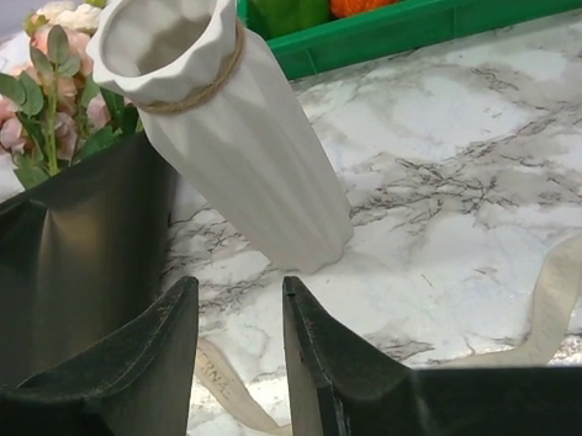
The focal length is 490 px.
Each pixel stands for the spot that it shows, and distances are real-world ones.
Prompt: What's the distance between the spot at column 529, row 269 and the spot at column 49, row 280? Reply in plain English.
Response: Straight-line distance, the spot at column 529, row 269 to the spot at column 49, row 280: 36.1 centimetres.

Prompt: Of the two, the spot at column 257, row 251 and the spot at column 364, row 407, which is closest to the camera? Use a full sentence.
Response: In the comparison between the spot at column 257, row 251 and the spot at column 364, row 407, the closer to the camera is the spot at column 364, row 407.

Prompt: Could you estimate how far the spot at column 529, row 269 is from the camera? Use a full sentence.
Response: Relative to the camera, the spot at column 529, row 269 sits at a depth of 34.8 centimetres.

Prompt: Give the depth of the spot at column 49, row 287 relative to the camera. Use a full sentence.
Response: Looking through the camera, the spot at column 49, row 287 is about 37.3 centimetres away.

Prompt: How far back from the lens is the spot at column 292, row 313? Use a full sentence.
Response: From the lens, the spot at column 292, row 313 is about 11.1 centimetres away.

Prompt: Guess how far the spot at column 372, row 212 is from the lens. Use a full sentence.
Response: The spot at column 372, row 212 has a depth from the camera of 40.1 centimetres.

